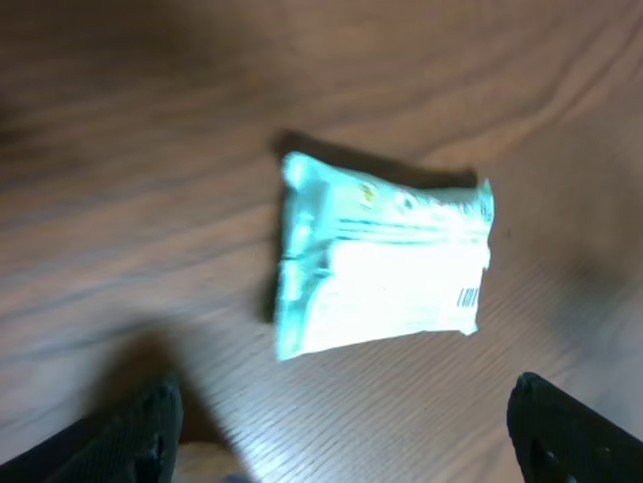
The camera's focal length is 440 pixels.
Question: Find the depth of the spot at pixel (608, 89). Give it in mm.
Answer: 292 millimeters

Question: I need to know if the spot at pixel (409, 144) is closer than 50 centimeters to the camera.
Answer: yes

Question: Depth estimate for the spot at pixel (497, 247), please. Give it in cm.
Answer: 26 centimeters

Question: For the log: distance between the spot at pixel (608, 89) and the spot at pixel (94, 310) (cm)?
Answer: 34 centimeters

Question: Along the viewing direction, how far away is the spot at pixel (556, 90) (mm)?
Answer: 265 millimeters

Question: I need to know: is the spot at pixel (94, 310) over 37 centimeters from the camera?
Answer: no

